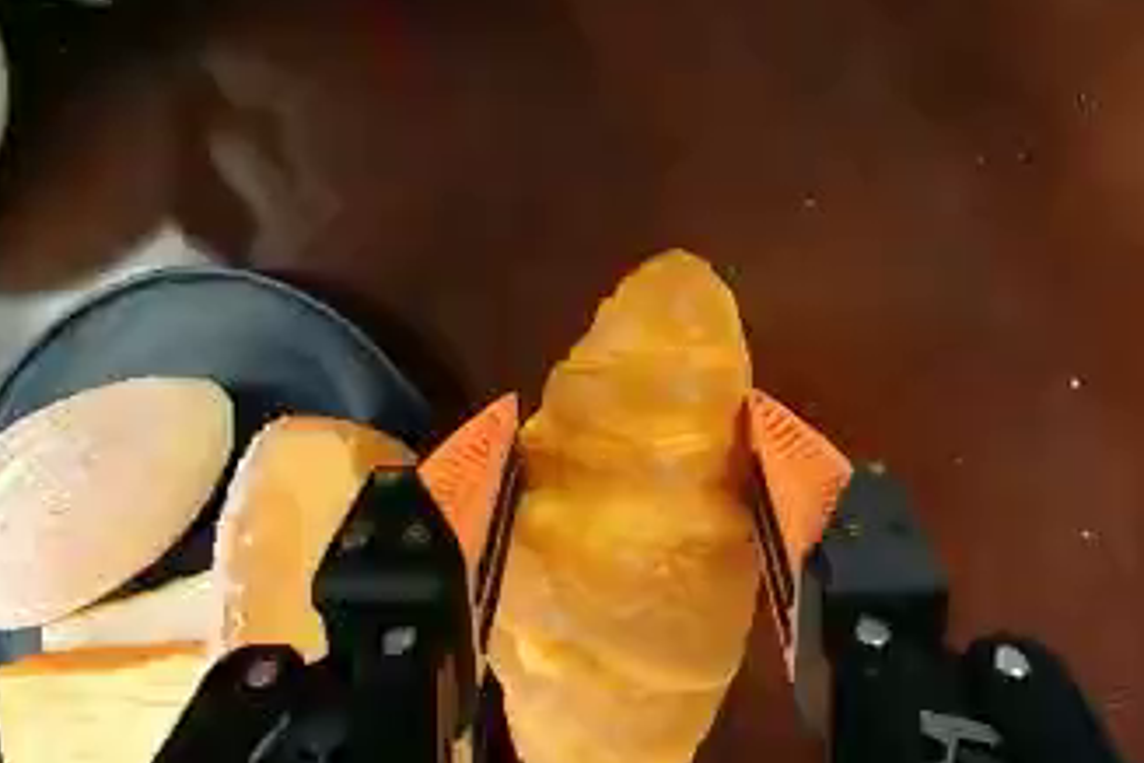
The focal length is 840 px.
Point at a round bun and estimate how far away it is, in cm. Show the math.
Location: (96, 498)
Endpoints: (50, 404), (136, 576)
Apparent size = sqrt((136 - 50)^2 + (576 - 404)^2) = 192 px
Physical size: about 6.8 cm
Distance from the camera = focal length * physical size / apparent size = 840 * 6.8 / 192 = 29.8 cm
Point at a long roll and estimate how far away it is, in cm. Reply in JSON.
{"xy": [302, 523], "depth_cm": 24.5}
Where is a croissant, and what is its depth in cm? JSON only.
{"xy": [627, 551], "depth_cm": 17.2}
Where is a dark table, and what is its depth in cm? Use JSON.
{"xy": [1128, 442], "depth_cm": 23.2}
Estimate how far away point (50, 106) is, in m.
0.370
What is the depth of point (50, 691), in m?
0.287
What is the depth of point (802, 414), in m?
0.259
